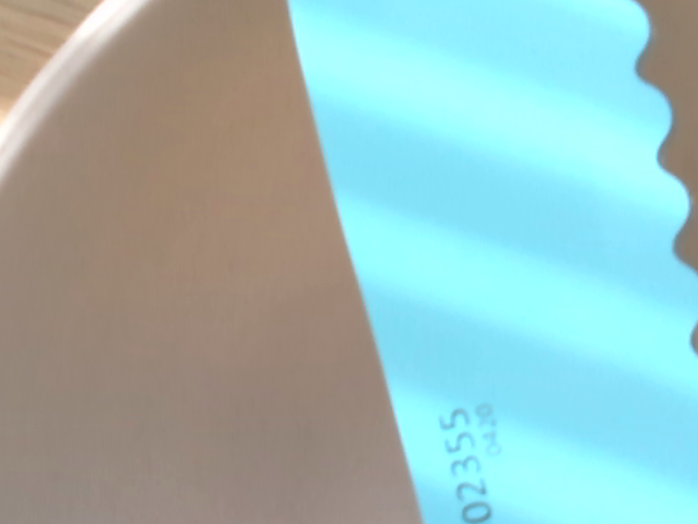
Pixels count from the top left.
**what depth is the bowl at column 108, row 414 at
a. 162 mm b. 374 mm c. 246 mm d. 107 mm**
a

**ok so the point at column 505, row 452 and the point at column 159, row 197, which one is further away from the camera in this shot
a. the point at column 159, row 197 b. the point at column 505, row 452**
a

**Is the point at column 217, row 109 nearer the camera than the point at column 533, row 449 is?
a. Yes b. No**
b

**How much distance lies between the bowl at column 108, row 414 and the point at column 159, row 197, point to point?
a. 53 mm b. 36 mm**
b

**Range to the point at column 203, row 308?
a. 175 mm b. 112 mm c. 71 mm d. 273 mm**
a

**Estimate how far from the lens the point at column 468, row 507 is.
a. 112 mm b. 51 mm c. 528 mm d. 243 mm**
a

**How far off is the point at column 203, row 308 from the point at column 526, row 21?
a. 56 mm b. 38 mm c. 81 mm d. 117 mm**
c

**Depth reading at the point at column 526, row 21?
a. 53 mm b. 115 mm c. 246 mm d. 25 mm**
b

